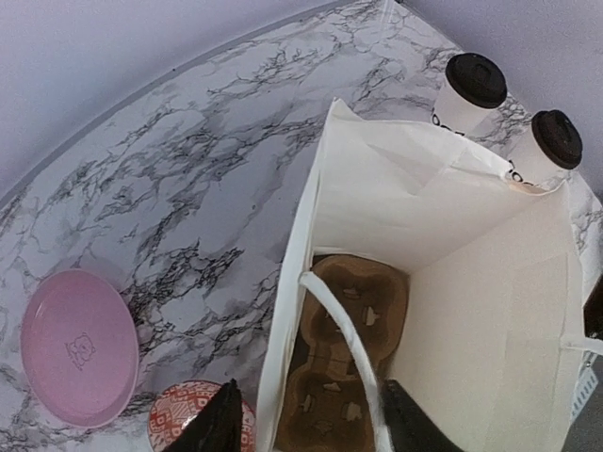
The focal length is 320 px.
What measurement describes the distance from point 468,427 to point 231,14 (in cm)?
62.4

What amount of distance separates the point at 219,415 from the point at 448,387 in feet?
0.589

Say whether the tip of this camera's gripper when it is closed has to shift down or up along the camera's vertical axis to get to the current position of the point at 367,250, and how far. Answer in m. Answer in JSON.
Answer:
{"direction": "up", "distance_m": 0.036}

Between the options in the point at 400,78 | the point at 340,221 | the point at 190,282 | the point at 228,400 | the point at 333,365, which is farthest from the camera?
the point at 400,78

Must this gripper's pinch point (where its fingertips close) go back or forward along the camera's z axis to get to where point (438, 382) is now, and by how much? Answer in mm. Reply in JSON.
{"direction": "forward", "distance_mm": 111}

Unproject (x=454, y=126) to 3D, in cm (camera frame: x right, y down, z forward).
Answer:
(20.5, -14.7, 39.5)

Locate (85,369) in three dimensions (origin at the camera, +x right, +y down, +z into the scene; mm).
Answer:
(-279, 172, 307)

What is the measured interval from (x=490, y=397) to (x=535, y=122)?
354mm

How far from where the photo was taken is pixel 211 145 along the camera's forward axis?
413 millimetres

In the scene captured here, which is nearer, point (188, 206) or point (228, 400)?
point (228, 400)

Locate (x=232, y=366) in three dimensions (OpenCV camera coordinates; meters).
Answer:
(-0.084, 0.150, 0.327)

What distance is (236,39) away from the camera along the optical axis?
1.597 feet

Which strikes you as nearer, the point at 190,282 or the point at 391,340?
the point at 391,340

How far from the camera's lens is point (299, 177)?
15.80 inches

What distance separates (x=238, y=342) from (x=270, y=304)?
0.057 metres

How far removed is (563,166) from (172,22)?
0.601 m

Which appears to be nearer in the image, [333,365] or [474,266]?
[474,266]

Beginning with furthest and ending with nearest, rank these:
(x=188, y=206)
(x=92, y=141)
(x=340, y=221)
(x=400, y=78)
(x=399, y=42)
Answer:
(x=399, y=42) → (x=400, y=78) → (x=92, y=141) → (x=188, y=206) → (x=340, y=221)

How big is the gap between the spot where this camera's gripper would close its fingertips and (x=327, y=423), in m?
0.265

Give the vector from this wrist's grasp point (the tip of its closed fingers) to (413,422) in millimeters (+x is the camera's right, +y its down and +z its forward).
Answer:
(25, -7, -28)

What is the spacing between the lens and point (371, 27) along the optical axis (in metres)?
0.513

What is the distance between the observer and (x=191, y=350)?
0.330 metres

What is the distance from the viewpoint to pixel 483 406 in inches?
5.71

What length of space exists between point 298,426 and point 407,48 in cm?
61.2

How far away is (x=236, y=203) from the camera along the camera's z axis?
15.25 inches

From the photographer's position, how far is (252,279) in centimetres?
35.9

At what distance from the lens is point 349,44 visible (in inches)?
19.34
